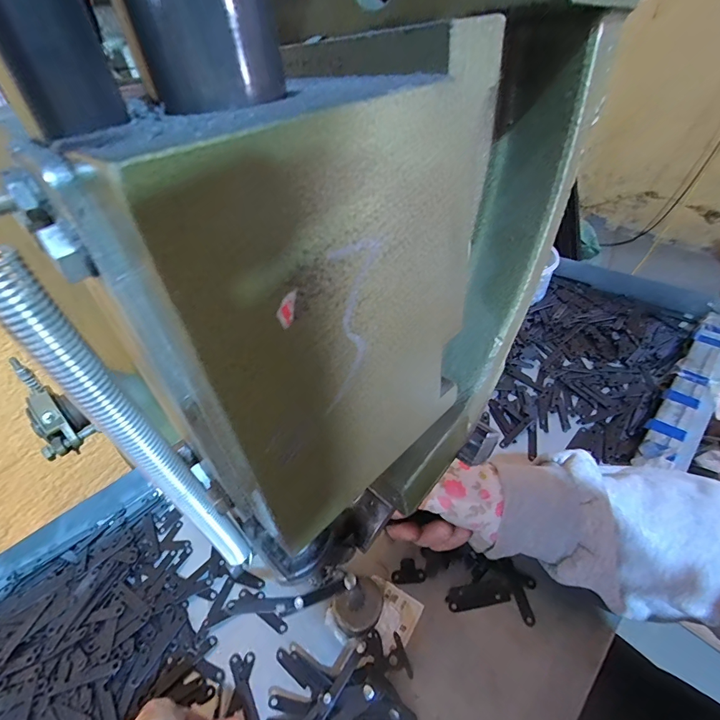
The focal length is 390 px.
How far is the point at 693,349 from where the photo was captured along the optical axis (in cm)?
48.6

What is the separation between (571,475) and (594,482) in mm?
15

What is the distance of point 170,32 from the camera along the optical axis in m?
0.077

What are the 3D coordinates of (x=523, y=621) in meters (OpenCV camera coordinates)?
(0.128, 0.205, 0.304)

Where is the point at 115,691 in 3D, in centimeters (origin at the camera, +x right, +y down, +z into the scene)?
(-17.9, 24.3, 28.4)

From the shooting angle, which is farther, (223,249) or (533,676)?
(533,676)

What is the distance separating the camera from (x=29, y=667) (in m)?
0.295

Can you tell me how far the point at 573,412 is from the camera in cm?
44.8

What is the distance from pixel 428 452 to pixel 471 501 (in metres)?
0.108

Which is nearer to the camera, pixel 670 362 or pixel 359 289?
pixel 359 289

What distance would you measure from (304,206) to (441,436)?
0.480 feet

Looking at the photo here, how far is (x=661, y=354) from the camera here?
0.502 meters

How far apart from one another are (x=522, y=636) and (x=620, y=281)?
21.33 inches

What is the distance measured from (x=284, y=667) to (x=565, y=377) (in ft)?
1.405

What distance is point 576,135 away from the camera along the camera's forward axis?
0.143 m

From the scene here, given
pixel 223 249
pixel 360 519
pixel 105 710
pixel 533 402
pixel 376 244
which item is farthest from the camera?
pixel 533 402

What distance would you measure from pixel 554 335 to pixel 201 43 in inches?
22.43

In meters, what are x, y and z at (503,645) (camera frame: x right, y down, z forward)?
(0.111, 0.220, 0.299)

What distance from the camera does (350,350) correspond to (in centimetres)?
10.3

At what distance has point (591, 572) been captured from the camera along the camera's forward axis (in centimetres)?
26.4

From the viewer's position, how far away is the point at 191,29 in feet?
0.254

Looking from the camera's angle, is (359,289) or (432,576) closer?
(359,289)

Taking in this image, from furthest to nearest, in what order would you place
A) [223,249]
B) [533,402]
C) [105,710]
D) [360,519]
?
1. [533,402]
2. [105,710]
3. [360,519]
4. [223,249]
